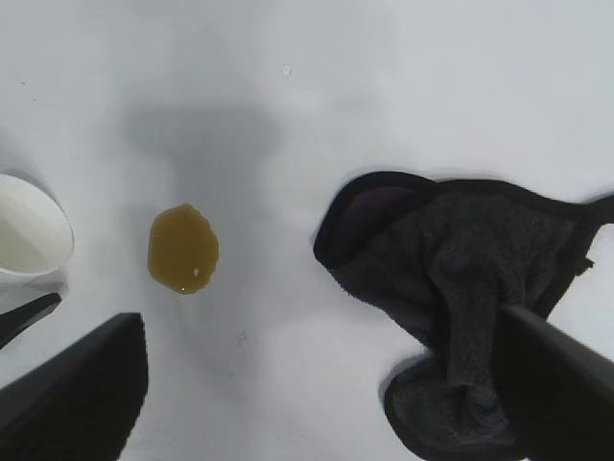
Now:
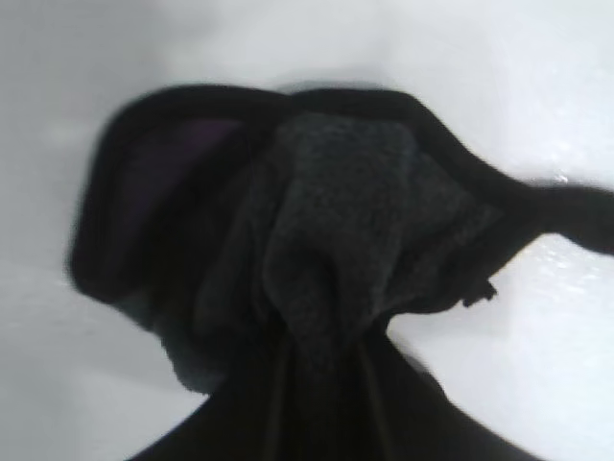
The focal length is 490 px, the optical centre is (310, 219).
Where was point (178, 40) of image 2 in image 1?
[354, 138]
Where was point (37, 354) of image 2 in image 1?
[254, 309]
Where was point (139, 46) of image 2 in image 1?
[334, 141]
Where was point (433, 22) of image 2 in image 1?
[487, 129]
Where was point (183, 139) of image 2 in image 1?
[353, 185]
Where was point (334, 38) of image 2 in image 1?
[434, 137]
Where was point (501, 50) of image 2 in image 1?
[525, 142]
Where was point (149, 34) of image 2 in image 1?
[339, 135]
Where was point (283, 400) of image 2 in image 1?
on the gripper
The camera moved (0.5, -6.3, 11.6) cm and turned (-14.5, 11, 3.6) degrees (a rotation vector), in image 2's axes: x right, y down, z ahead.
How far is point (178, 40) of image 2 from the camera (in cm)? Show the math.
Same point in image 1: (354, 138)
Lens distortion: small
Corrected for the turn = (354, 138) rotated by (14.5, -11, -3.6) degrees = (249, 2)
Disparity in x = 249 − 178 = 71 px
Pixels from centre = 249 − 310 = -61 px
Depth = (focal length × move right − pixels from centre × move ahead) ÷ disparity = (490 × 0.5 − (-61) × 11.6) ÷ 71 = (245 − (-707.6)) ÷ 71 = 952.6 ÷ 71 = 13.4 cm
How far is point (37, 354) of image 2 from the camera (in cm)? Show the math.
Same point in image 1: (254, 309)
Lens distortion: small
Corrected for the turn = (254, 309) rotated by (14.5, -11, -3.6) degrees = (159, 191)
Disparity in y = 191 − 354 = -163 px
Pixels from centre = 191 − 219 = -28 px
Depth = (focal length × move down − pixels from centre × move ahead) ÷ disparity = (490 × (-6.3) − (-28) × 11.6) ÷ (-163) = (-3087 − (-324.8)) ÷ (-163) = -2762.2 ÷ (-163) = 16.9 cm
